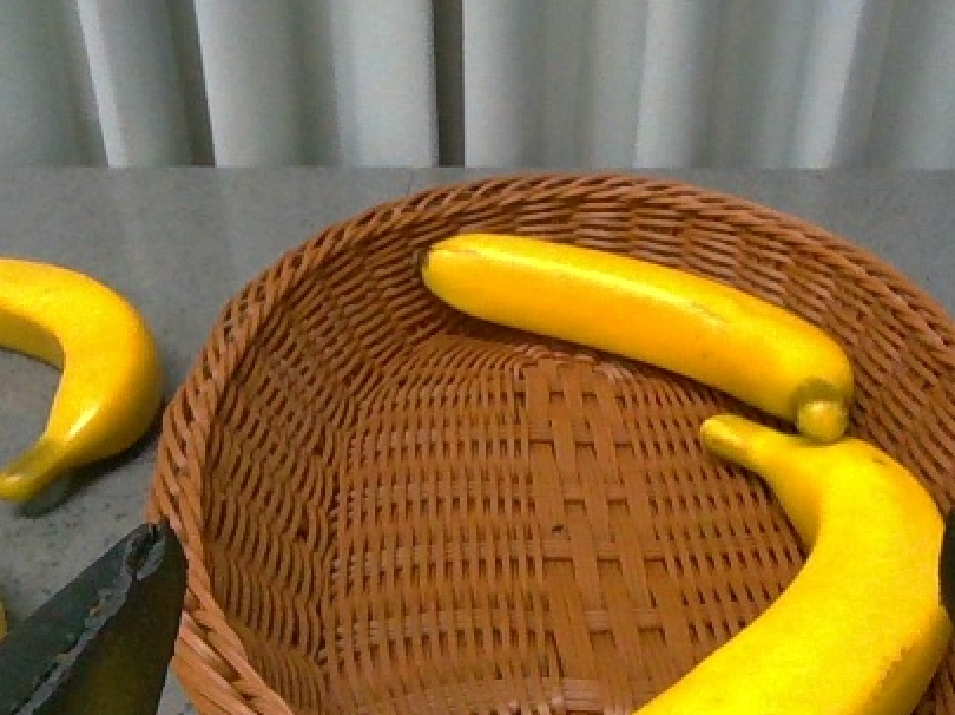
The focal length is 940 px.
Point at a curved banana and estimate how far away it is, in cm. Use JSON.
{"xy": [680, 322], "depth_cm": 36.7}
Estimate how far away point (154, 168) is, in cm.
65.0
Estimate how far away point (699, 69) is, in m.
0.622
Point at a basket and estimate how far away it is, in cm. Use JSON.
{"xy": [465, 534], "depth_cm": 31.5}
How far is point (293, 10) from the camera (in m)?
0.633
